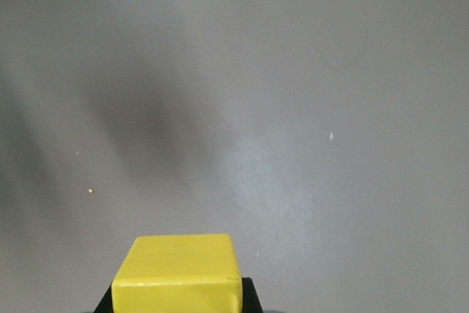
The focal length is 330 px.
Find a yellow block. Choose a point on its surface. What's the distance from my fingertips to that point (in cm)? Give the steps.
Where the fingertips would meet: at (183, 293), depth ≈ 16.4 cm
Yellow block: at (177, 284), depth ≈ 12.9 cm
Ahead = object depth − fingertip depth = 12.9 − 16.4 = -3.5 cm
Right of the fingertips ≈ 0.0 cm
Down from the fingertips ≈ -1.6 cm
Distance = √(ahead² + right² + down²) = √((-3.5)² + 0.0² + (-1.6)²) = 3.8 cm
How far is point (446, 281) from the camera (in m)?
0.370
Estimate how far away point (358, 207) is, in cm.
36.1
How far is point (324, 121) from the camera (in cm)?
34.8
